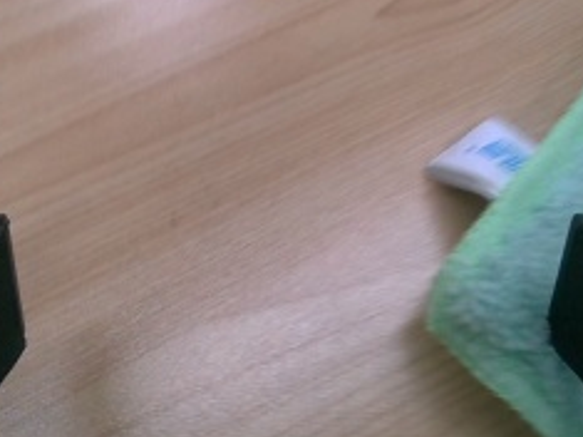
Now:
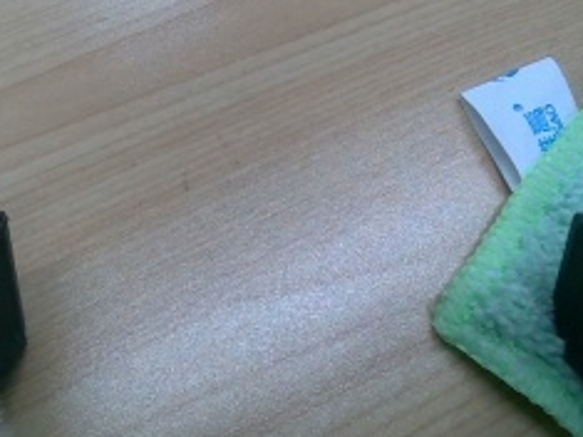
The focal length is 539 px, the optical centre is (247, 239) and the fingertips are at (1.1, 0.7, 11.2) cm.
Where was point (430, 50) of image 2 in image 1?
[383, 99]
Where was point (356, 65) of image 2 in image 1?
[318, 114]
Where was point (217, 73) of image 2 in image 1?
[201, 125]
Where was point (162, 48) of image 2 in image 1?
[155, 105]
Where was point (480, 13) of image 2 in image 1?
[428, 64]
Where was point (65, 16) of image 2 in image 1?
[74, 81]
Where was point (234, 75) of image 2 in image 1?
[216, 126]
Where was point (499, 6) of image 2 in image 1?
[445, 57]
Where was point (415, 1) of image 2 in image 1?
[373, 55]
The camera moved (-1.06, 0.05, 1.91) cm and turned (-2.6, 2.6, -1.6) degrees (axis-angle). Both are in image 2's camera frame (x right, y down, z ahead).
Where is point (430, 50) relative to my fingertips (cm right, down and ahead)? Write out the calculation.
In image 1: (383, 99)
Lens distortion: small
With the camera's turn undone = (383, 99) rotated by (2.6, -2.6, 1.6) degrees = (363, 78)
Shift in x = 363 - 430 = -67 px
Pixels from centre = 363 - 247 = 116 px
Depth = (focal length * move right - pixels from centre * move ahead) / shift = (539 * (-1.06) - 116 * 1.91) / (-67) = (-571.34 - 221.56) / (-67) = -792.9 / (-67) = 11.8 cm
Right of the camera = (x - centre x) * depth / focal length = (430 - 247) * 11.8 / 539 = 4.0 cm
Down from the camera = (y - centre y) * depth / focal length = (50 - 239) * 11.8 / 539 = -4.1 cm
From the fingertips = (right, down, depth) - fingertips = (4.0, -4.1, 11.8) - (1.1, 0.7, 11.2) = (2.9, -4.8, 0.6) cm
Between the fingers? no
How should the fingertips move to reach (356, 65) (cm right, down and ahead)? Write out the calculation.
In image 1: (318, 114)
Lens distortion: small
With the camera's turn undone = (318, 114) rotated by (2.6, -2.6, 1.6) degrees = (298, 90)
Shift in x = 298 - 356 = -58 px
Pixels from centre = 298 - 247 = 51 px
Depth = (focal length * move right - pixels from centre * move ahead) / shift = (539 * (-1.06) - 51 * 1.91) / (-58) = (-571.34 - 97.41) / (-58) = -668.75 / (-58) = 11.5 cm
Right of the camera = (x - centre x) * depth / focal length = (356 - 247) * 11.5 / 539 = 2.3 cm
Down from the camera = (y - centre y) * depth / focal length = (65 - 239) * 11.5 / 539 = -3.7 cm
From the fingertips = (right, down, depth) - fingertips = (2.3, -3.7, 11.5) - (1.1, 0.7, 11.2) = (1.2, -4.4, 0.3) cm
Between the fingers? no
